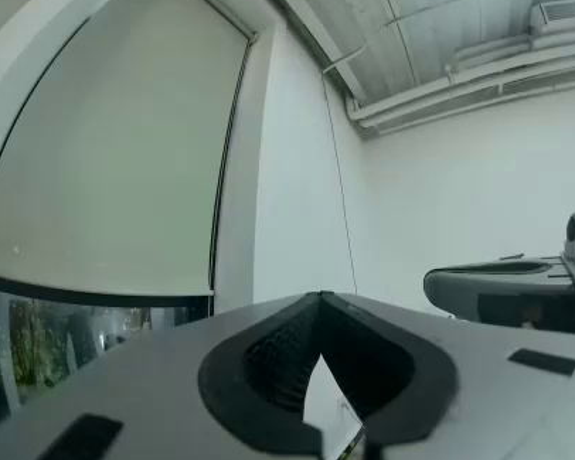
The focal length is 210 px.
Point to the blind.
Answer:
(99,157)

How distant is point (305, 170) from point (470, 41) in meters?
1.89

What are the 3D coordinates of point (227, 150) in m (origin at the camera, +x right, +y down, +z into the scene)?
(-0.271, -0.341, 0.887)

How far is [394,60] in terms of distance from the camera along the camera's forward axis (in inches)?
53.09

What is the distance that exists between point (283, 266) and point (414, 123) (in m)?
1.93

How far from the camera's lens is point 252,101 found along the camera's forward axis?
86.3 cm

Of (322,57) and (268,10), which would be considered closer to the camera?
(268,10)

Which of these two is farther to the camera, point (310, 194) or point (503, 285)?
point (310, 194)

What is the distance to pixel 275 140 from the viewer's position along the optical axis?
2.738 feet

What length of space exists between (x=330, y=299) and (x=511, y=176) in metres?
2.12

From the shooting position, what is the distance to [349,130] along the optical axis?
1651 millimetres

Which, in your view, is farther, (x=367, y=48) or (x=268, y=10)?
(x=367, y=48)

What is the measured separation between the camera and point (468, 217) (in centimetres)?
138.6

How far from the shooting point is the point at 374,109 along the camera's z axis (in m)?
1.56

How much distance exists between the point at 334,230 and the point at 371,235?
667mm

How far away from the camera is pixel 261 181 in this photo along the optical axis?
749mm

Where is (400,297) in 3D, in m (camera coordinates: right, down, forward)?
(0.928, 0.603, 1.655)

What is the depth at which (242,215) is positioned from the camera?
2.493 feet
